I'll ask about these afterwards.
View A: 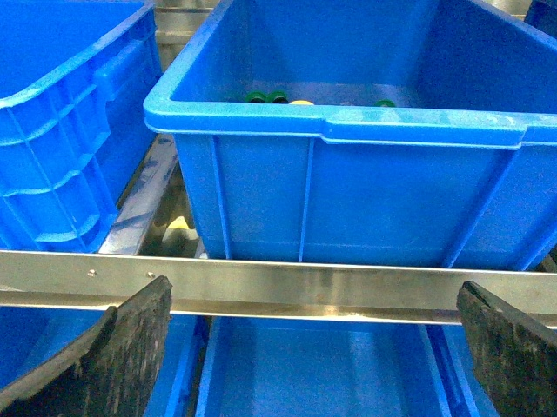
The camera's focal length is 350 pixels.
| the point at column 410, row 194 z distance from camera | 254 mm |
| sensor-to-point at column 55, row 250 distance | 312 mm |
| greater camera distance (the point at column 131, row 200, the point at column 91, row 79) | the point at column 131, row 200 |
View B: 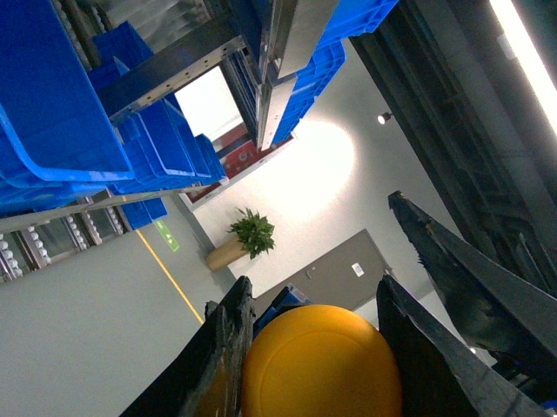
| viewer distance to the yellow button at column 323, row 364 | 74 mm |
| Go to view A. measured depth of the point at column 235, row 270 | 282 mm |
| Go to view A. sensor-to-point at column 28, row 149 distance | 242 mm |
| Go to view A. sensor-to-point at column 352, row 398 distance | 753 mm |
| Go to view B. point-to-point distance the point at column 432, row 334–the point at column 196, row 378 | 48 mm |
